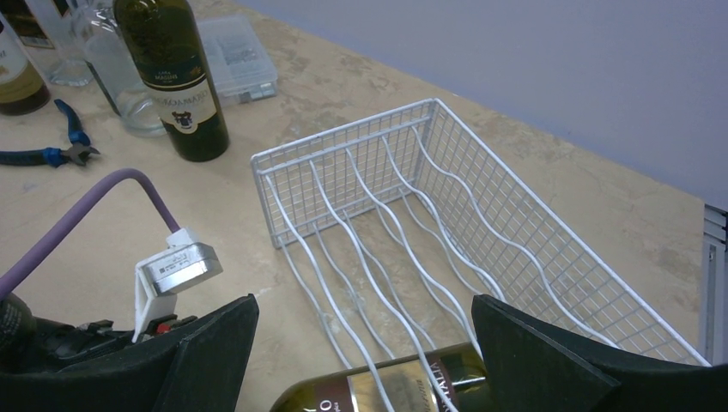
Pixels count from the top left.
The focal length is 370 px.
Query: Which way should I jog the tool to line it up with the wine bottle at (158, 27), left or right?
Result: Should be left.
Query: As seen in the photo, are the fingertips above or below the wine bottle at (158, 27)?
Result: The fingertips appear below the wine bottle at (158, 27) in the photo.
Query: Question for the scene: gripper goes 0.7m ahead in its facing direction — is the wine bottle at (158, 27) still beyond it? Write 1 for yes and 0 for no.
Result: 0
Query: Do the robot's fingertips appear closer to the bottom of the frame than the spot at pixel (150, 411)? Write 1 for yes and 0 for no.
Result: 0.
